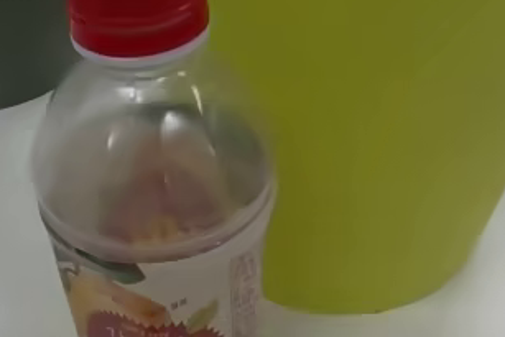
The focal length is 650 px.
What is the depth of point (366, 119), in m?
0.221
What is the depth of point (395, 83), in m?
0.209
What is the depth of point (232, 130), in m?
0.159
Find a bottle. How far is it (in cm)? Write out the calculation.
Pixel: (153, 194)
Endpoints: (45, 224), (267, 158)
Apparent size = sqrt((267 - 45)^2 + (224 - 158)^2) = 232 px
Physical size: about 6.0 cm
Distance = focal length * physical size / apparent size = 650 * 6.0 / 232 = 16.8 cm
